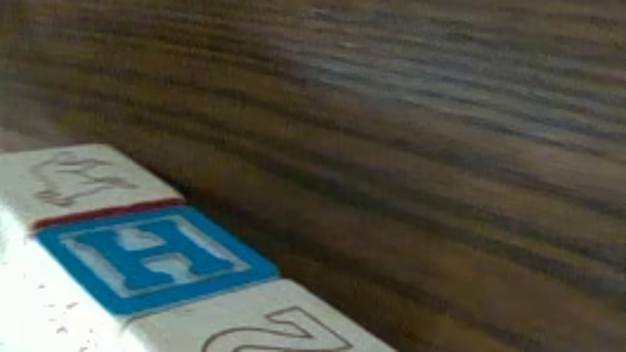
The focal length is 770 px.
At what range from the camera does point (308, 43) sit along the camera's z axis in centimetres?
12.2

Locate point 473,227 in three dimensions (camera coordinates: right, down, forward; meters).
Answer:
(0.023, 0.007, 0.108)

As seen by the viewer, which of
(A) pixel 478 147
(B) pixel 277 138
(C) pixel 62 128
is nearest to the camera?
(A) pixel 478 147

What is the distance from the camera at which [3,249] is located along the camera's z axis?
0.418ft

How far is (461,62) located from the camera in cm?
10.5

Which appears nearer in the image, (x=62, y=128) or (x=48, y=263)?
(x=48, y=263)

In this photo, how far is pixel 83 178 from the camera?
14.0 cm

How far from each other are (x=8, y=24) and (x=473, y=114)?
0.402 feet

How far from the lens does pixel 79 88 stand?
0.545 ft

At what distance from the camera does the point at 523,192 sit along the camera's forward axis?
0.102 metres

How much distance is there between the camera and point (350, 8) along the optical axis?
11.6 cm

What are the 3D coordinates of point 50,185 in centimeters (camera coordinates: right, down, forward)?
(-4.6, 0.2, 13.5)

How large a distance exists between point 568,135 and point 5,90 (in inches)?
5.50

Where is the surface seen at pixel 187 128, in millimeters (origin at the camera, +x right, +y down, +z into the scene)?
(-23, -9, 145)

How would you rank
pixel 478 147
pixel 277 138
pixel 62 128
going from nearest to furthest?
pixel 478 147, pixel 277 138, pixel 62 128

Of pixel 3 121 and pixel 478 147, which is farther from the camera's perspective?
pixel 3 121

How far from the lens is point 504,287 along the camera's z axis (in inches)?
4.16

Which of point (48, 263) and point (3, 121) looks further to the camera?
point (3, 121)

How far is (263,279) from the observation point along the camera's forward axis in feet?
0.381

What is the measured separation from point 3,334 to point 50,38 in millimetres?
68

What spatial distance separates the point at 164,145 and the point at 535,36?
0.078 meters
